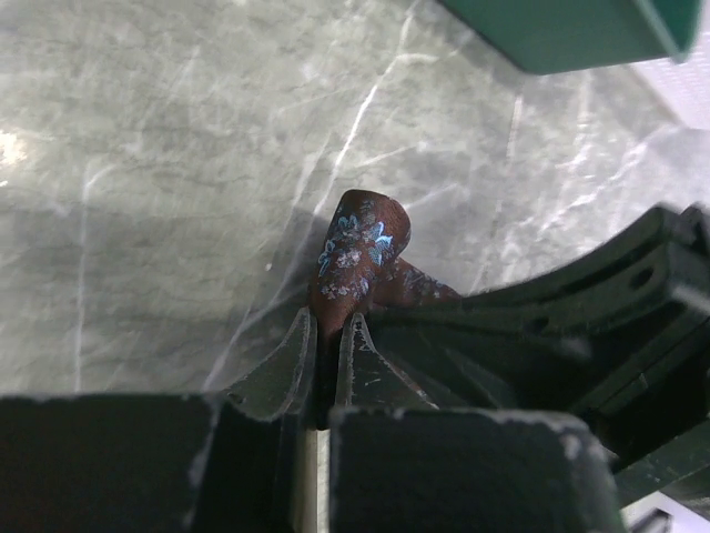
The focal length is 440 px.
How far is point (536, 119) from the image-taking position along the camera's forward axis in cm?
29.9

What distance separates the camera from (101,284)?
14.1 centimetres

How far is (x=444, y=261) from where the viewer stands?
252mm

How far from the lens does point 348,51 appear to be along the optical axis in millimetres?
192

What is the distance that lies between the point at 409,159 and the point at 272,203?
8.3 cm

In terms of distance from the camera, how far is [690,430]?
106mm

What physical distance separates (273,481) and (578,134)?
368mm

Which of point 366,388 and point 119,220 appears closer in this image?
point 366,388

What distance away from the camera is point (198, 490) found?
0.033 metres

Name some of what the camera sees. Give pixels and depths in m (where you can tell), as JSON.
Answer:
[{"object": "tabletop", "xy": [144, 166], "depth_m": 0.145}, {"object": "tie", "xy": [359, 239]}]

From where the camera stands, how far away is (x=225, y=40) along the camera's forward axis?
0.514ft

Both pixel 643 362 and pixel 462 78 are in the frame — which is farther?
pixel 462 78

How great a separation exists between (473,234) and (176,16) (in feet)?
0.628

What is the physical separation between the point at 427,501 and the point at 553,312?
127 millimetres

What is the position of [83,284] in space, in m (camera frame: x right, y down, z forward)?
(-0.086, 0.005, 0.137)

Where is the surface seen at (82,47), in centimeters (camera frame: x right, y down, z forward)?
(-8.2, -6.7, 13.0)

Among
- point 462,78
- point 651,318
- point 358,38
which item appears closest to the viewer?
point 651,318

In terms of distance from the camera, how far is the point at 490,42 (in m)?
0.256
